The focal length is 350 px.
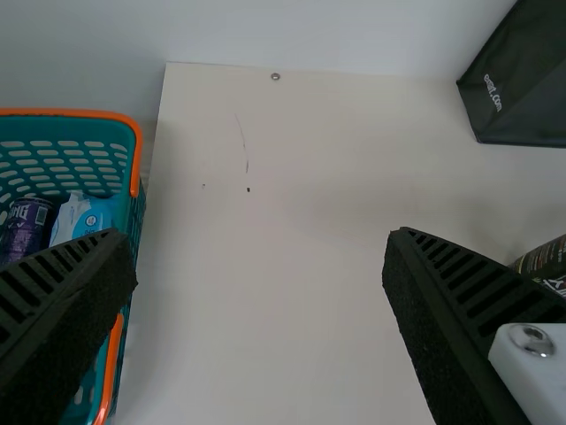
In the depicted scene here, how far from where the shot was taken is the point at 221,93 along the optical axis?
51.6cm

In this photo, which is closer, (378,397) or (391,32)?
(378,397)

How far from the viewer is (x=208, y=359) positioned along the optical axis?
358mm

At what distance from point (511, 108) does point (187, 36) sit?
46.7 centimetres

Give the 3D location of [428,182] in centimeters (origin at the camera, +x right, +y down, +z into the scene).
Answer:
(20.6, -3.4, 48.8)

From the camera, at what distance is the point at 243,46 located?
1.676ft

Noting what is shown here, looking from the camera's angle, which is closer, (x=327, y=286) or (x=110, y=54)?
(x=327, y=286)

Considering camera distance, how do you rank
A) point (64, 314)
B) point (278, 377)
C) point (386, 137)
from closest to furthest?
1. point (64, 314)
2. point (278, 377)
3. point (386, 137)

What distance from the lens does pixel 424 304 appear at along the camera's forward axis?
0.08 metres

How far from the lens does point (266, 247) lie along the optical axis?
0.42m

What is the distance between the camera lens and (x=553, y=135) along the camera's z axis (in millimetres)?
527

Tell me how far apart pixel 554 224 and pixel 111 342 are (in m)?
0.57

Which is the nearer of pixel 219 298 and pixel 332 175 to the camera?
pixel 219 298

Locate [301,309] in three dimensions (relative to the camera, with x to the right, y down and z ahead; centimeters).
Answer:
(2.0, 11.6, 39.2)

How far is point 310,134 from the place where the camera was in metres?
0.50

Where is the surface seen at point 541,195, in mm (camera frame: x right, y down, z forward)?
(379, -18, 501)

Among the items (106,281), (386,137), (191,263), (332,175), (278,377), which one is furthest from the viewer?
(386,137)

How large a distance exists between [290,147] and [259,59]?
15.9cm

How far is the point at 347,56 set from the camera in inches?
21.07

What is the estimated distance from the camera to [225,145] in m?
0.48

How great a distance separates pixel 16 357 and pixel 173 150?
0.42 metres

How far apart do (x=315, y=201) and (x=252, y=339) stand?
18.7 cm

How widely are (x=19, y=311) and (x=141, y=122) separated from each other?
624 mm
